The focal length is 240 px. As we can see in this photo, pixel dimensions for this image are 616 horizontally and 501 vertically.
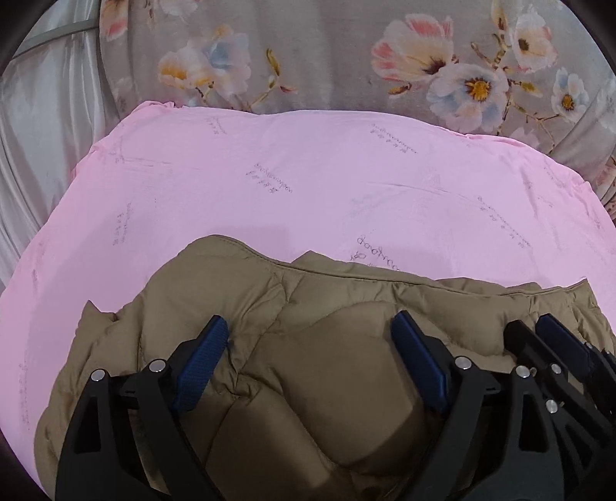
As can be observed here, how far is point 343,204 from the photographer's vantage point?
27.5cm

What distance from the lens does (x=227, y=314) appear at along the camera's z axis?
0.118 metres

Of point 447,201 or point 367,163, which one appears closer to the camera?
point 447,201

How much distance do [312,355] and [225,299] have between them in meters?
0.057

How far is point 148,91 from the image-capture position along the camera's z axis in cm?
44.3

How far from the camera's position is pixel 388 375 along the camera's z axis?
84 mm

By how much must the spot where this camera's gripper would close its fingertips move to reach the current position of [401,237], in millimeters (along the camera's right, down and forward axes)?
(99, -49, 106)

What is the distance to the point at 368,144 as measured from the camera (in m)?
0.360

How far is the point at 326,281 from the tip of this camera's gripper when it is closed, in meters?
0.020

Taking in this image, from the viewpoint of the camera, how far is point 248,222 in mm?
255

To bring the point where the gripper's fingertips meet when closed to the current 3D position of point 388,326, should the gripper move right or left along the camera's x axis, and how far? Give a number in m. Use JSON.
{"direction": "right", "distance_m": 0.039}

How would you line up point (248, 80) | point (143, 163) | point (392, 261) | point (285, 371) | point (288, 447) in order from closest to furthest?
point (288, 447) < point (285, 371) < point (392, 261) < point (143, 163) < point (248, 80)

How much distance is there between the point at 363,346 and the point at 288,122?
0.460m

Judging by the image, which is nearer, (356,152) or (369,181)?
(369,181)

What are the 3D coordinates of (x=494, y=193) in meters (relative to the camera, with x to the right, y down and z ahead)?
(0.303, -0.092, 0.287)

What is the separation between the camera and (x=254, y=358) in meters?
0.102

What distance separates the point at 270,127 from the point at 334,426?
48.2 centimetres

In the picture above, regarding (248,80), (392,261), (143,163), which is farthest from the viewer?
(248,80)

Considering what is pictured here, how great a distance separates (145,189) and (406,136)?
0.457 m

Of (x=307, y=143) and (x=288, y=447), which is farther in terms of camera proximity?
(x=307, y=143)

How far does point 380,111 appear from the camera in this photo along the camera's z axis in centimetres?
46.0

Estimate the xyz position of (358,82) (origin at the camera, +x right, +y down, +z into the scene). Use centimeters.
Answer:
(10.9, -36.1, 40.9)

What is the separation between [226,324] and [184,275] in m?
0.045

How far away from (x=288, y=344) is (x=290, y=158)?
30.6 centimetres

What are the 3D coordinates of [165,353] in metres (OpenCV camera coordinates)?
(-0.074, 0.054, 0.098)

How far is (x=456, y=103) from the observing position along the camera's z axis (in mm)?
385

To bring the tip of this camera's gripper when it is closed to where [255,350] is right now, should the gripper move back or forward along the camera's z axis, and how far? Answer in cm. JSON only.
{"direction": "back", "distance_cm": 2.5}
